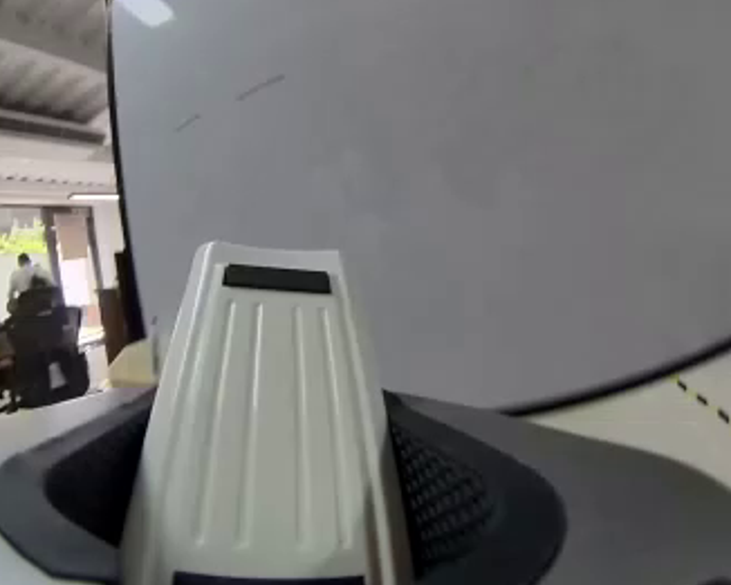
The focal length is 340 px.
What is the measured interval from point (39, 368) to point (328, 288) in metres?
2.66

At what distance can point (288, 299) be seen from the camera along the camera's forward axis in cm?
9.5

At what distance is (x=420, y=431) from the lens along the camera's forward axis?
3.17 inches

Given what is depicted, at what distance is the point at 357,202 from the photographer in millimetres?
410

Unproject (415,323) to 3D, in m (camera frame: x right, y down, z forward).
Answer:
(0.061, 0.038, 0.430)

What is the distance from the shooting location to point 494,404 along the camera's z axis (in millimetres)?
436

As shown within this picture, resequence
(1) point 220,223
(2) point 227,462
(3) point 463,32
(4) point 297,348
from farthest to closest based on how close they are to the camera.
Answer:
(1) point 220,223 → (3) point 463,32 → (4) point 297,348 → (2) point 227,462

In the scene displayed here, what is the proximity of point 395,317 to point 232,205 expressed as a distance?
0.27 m

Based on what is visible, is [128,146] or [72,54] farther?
[72,54]

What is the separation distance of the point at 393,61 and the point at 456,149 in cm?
13.6

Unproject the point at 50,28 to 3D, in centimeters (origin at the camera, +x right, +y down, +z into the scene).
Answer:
(-206.5, -172.7, 116.5)

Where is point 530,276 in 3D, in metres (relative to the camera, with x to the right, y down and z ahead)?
(0.191, -0.013, 0.400)

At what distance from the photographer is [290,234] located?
16.96 inches

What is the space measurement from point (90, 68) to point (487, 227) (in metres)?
2.88

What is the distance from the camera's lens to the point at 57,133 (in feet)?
6.78

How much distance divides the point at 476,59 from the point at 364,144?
0.575ft

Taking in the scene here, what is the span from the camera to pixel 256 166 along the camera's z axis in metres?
0.42

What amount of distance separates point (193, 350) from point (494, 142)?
1.311 feet

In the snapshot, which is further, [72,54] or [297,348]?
[72,54]

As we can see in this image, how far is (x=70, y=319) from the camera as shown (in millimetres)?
1812

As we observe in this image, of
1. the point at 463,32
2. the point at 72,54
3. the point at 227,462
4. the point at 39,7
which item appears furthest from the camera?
the point at 72,54

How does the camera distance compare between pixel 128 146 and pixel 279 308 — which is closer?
pixel 279 308

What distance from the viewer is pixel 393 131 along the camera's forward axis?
386 millimetres
